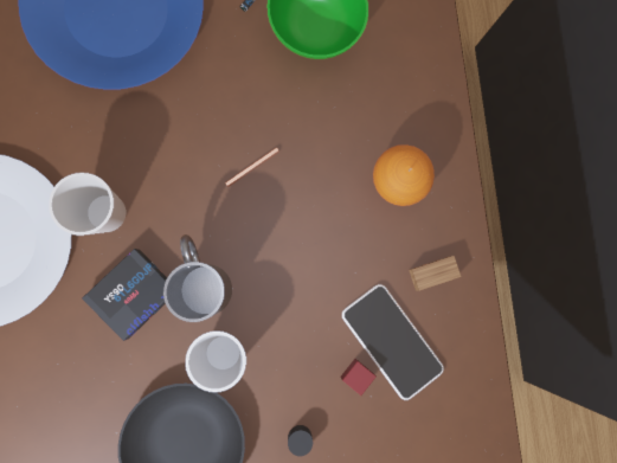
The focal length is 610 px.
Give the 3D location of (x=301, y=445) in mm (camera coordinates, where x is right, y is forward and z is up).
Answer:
(-8, 748, -262)

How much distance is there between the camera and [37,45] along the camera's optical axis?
2.562 feet

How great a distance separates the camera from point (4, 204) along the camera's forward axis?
0.782m

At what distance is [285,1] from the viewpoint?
80.3 cm

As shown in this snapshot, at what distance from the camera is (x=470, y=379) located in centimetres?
79.0

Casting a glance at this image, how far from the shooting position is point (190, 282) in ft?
2.568

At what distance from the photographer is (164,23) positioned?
807 mm

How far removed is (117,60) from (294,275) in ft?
1.187

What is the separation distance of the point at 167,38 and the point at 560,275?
86.9 cm

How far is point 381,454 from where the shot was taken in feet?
2.556

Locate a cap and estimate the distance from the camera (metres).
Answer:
(300, 441), 0.748 metres

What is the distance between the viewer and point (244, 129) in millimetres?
804

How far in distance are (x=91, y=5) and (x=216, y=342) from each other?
1.542 feet

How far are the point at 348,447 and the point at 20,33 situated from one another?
683 mm

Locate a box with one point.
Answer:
[128, 294]

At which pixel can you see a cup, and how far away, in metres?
(85,205), 0.776 metres

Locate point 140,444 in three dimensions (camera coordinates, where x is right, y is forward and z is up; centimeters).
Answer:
(-20.6, 76.0, -26.2)

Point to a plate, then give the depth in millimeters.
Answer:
[110,8], 806 millimeters
